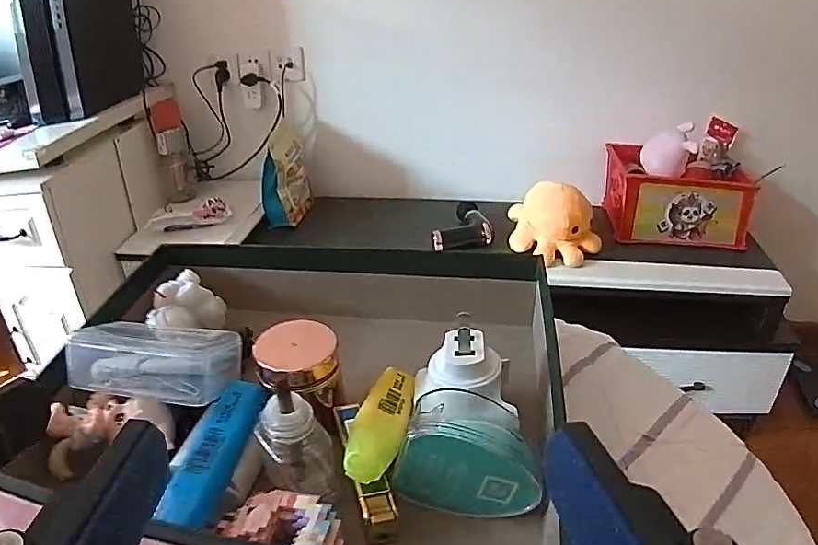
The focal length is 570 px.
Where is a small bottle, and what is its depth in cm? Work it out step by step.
Position in the image: (299, 449)
Edges: (265, 453), (331, 435)
Size in pixels = sqrt((331 - 265)^2 + (453 - 435)^2) = 68 px
Real size: about 3.1 cm
Depth = focal length * real size / size in pixels = 570 * 3.1 / 68 = 26.0 cm
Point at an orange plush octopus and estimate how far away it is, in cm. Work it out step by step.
Position in the image: (555, 213)
Edges: (554, 182), (554, 256)
Size in pixels = 256 - 182 = 74 px
Real size: about 14.3 cm
Depth = focal length * real size / size in pixels = 570 * 14.3 / 74 = 110.1 cm
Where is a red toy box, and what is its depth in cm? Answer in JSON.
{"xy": [708, 213], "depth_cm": 102.0}
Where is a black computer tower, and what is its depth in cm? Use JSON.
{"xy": [79, 47], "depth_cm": 104.4}
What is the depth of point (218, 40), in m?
1.28
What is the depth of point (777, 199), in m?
1.14
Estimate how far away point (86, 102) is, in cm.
109.4
